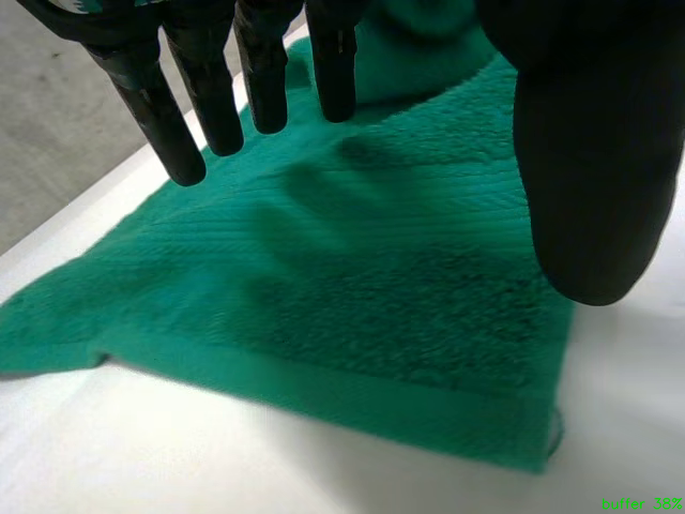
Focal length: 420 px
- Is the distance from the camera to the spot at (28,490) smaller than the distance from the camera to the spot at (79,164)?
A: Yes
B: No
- A: Yes
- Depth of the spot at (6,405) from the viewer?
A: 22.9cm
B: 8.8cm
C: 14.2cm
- A: 22.9cm
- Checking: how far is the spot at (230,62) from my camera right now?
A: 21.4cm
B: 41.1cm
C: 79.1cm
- C: 79.1cm
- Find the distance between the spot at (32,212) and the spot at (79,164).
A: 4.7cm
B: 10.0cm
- B: 10.0cm
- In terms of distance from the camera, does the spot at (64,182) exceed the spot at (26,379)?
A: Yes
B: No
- A: Yes
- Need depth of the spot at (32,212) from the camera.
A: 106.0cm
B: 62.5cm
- B: 62.5cm
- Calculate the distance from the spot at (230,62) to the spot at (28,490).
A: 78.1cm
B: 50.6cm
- A: 78.1cm
